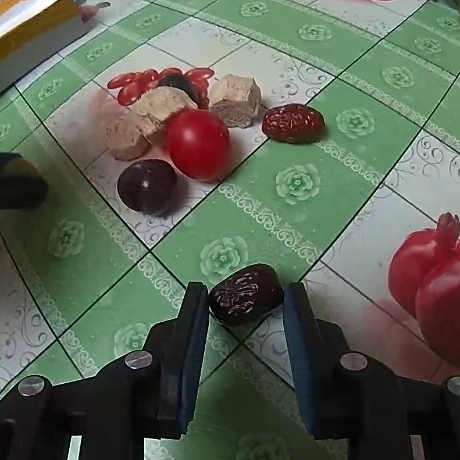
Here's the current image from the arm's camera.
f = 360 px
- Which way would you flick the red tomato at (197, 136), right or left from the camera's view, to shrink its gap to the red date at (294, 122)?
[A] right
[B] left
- A
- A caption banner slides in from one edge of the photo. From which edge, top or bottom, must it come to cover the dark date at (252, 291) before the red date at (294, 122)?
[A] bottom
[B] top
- A
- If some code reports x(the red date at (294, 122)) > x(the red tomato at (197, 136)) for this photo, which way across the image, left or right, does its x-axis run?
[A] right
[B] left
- A
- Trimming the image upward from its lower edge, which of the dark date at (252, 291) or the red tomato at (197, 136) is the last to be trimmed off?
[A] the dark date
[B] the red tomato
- B
